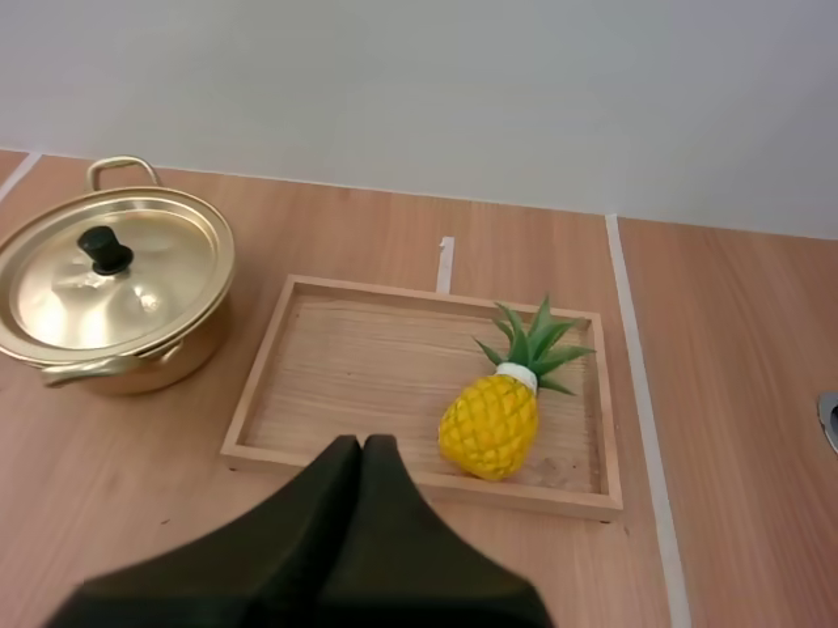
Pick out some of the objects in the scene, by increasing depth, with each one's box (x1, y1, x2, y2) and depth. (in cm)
1. yellow toy pineapple: [439, 297, 593, 480]; 30.7 cm
2. gold metal pot: [0, 156, 234, 394]; 34.4 cm
3. wooden tray: [223, 276, 622, 521]; 39.8 cm

